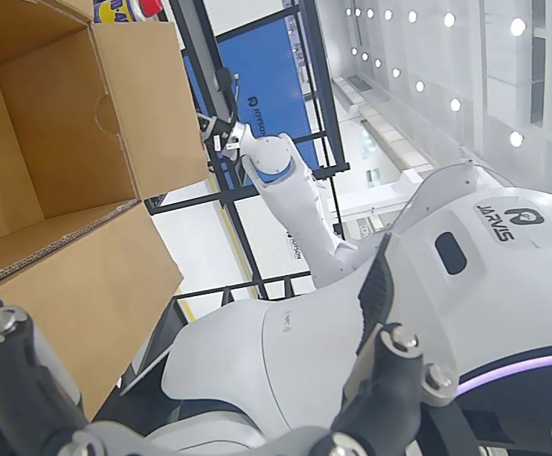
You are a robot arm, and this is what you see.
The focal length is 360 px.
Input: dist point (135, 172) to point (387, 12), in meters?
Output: About 6.661 meters apart.
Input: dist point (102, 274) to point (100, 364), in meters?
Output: About 0.084 meters apart.
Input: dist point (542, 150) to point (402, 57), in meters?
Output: About 2.661 meters apart.
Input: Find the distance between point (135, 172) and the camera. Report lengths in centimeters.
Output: About 44.3 centimeters.
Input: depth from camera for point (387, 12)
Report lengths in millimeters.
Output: 5862 millimeters or so.
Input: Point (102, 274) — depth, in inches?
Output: Depth: 12.1 inches.
